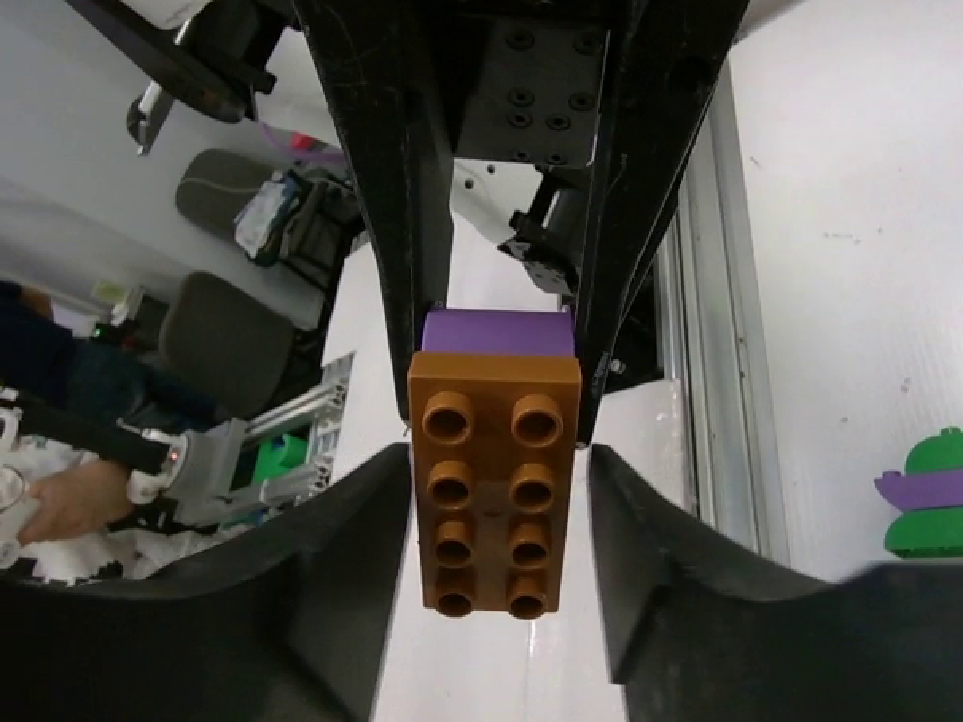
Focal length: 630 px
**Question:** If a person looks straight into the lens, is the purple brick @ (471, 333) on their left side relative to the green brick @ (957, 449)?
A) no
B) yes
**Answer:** A) no

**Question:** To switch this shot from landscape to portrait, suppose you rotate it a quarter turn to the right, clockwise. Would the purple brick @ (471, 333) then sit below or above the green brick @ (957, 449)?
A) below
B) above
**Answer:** B) above

